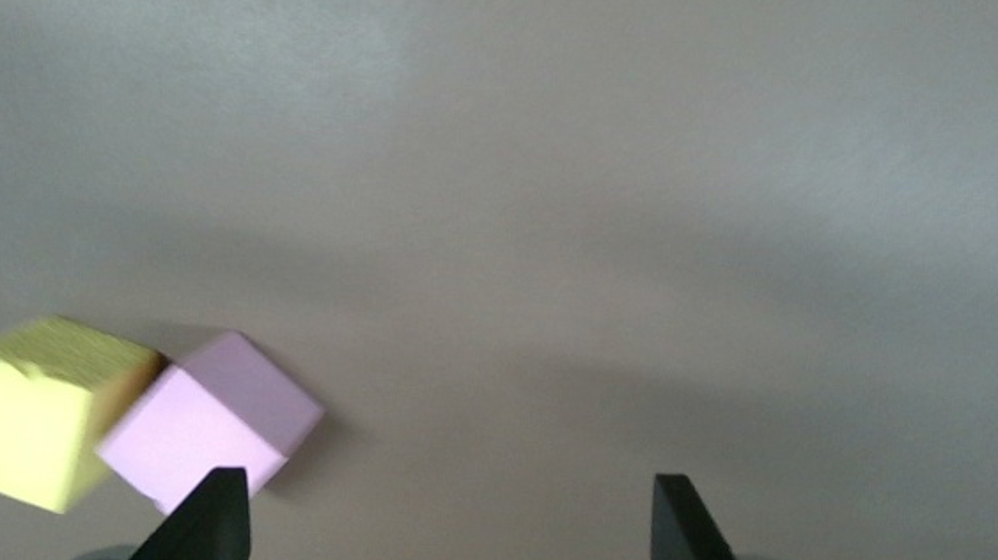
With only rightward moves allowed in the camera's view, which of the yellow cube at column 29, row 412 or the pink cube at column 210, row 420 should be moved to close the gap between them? the yellow cube
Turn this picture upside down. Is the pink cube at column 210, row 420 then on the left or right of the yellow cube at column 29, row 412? left
